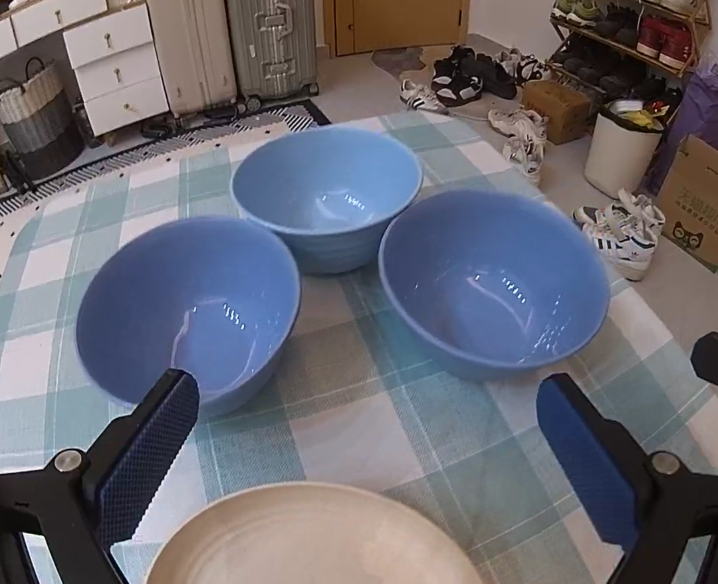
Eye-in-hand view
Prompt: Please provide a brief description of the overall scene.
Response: A table covered with a checked cloth holds several glossy bowls and part of a pale, round dish, with the two dark fingers of a gripper in the foreground. Behind the table is a room with suitcases, a white set of drawers, a woven basket and many shoes on the floor and on a rack.

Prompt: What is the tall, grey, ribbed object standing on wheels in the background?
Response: A suitcase

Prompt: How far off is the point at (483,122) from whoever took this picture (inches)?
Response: 72.0

